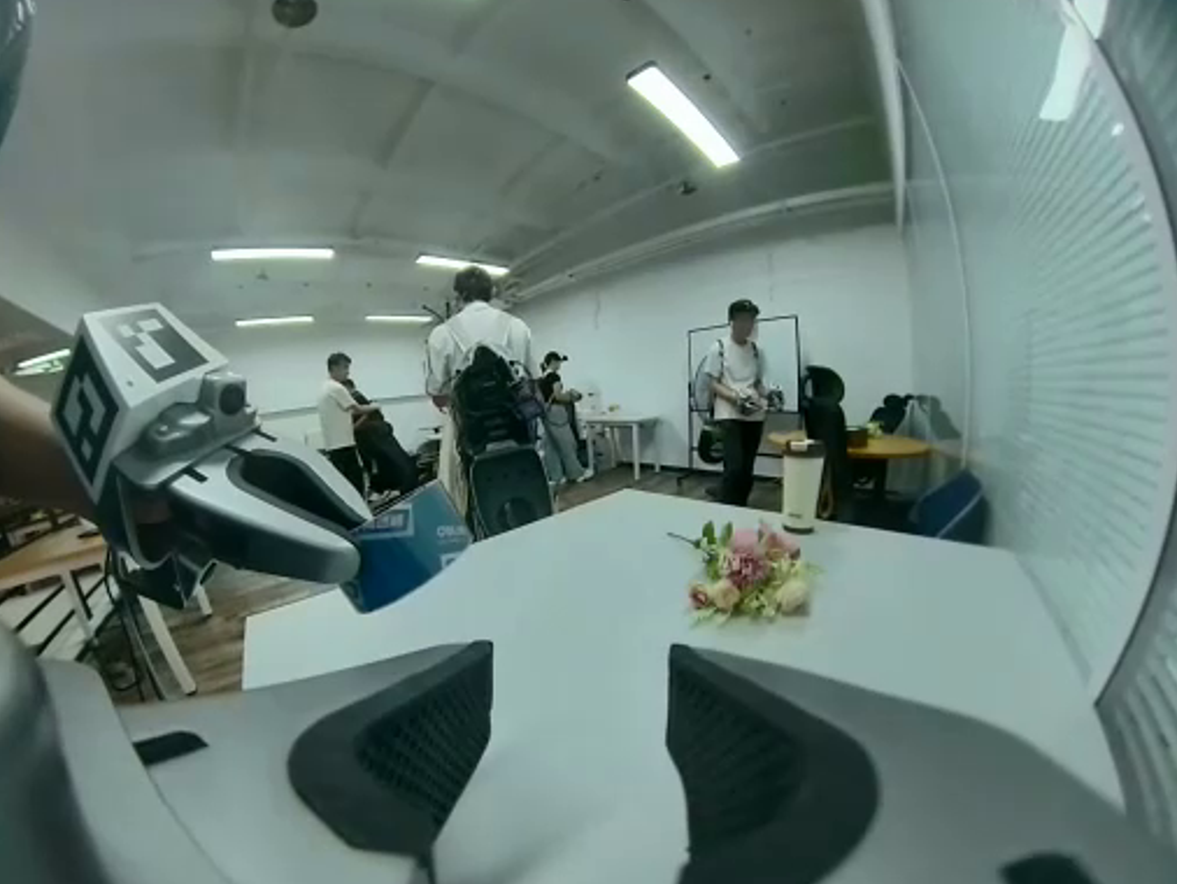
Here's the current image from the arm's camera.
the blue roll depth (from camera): 0.17 metres
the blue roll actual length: 0.07 metres
